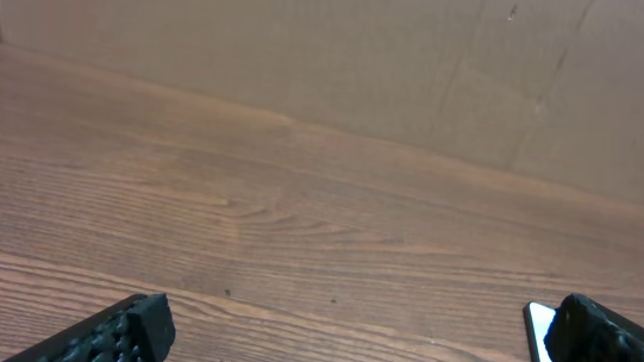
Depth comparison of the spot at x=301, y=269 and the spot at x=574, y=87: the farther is the spot at x=574, y=87.
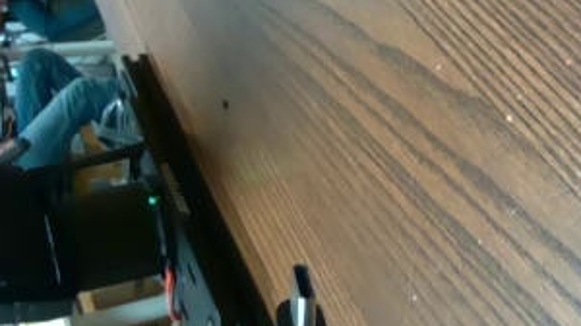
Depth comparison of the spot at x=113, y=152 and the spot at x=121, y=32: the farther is the spot at x=121, y=32.
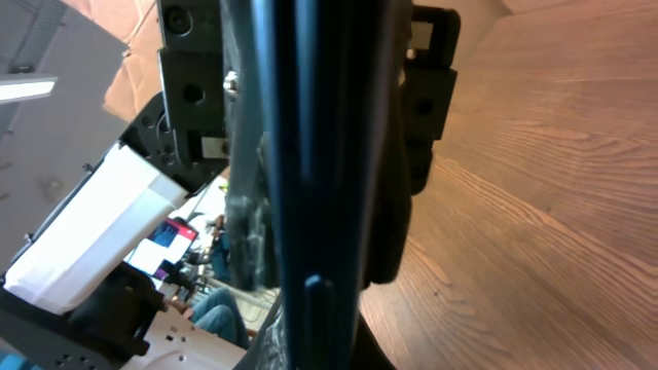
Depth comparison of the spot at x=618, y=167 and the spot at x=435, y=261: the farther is the spot at x=435, y=261.
